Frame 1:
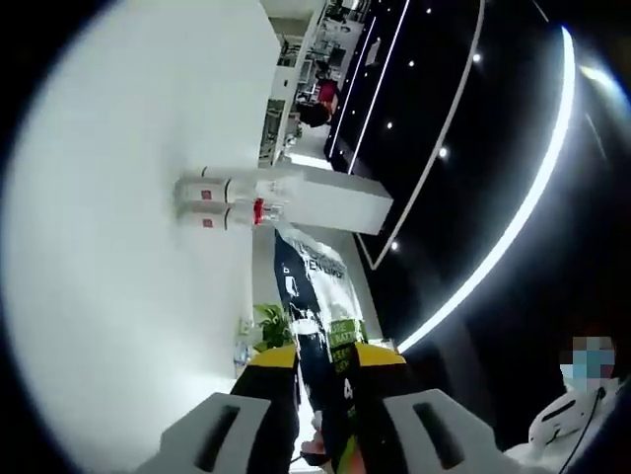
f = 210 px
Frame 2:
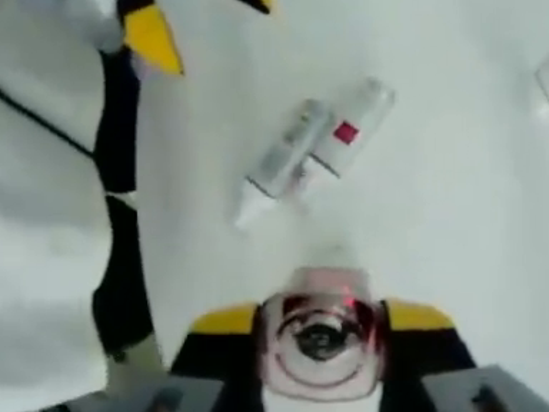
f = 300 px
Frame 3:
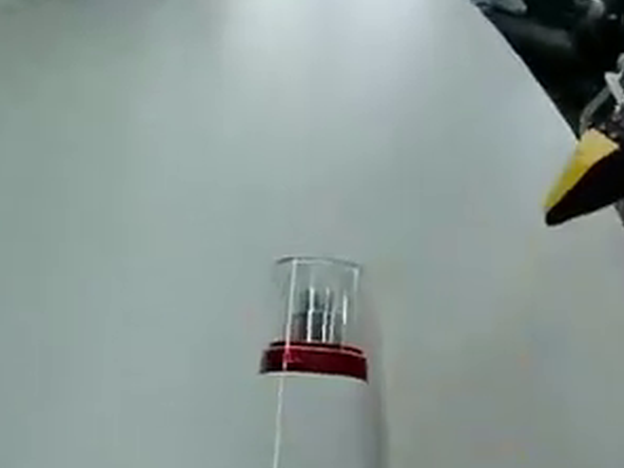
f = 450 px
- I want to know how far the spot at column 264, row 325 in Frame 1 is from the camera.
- 1.05 meters
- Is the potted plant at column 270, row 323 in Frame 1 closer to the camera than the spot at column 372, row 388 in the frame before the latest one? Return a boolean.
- false
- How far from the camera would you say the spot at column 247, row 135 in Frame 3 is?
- 0.27 meters
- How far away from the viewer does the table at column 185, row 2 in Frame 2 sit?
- 0.30 meters
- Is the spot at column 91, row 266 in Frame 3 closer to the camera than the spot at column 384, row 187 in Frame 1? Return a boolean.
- true
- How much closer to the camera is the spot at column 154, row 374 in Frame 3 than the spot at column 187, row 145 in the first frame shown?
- 0.05 meters
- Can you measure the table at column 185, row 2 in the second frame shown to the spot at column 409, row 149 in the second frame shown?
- 0.32 meters
